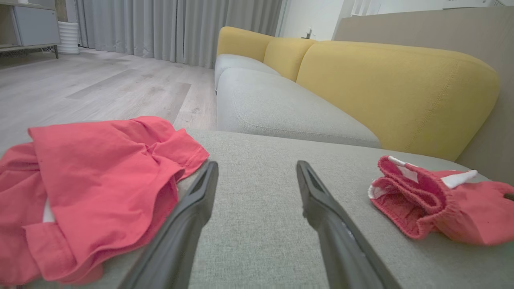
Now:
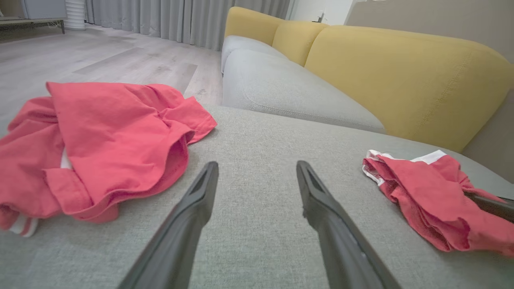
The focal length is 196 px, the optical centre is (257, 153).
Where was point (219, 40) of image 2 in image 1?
[211, 58]
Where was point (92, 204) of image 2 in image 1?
[75, 263]
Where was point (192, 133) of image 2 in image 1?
[183, 170]
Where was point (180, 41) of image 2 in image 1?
[174, 60]
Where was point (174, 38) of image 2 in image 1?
[167, 58]
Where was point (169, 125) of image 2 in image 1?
[159, 162]
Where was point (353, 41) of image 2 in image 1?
[342, 56]
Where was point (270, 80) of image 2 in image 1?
[263, 99]
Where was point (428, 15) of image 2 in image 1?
[412, 27]
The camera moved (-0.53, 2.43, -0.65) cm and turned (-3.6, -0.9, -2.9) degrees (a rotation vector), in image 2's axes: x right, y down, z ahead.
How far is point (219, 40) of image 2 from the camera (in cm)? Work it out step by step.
Same point in image 1: (211, 58)
Lens distortion: small
Without the rotation = (211, 58) rotated by (3.6, 0.9, 2.9) degrees = (218, 40)
Disparity in x = 218 - 219 = -1 px, too small to triangulate
Estimated depth ≈ 324.9 cm
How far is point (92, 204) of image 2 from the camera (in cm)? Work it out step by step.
Same point in image 1: (75, 263)
Lens distortion: too large to triangulate
Estimated depth ≈ 14.6 cm
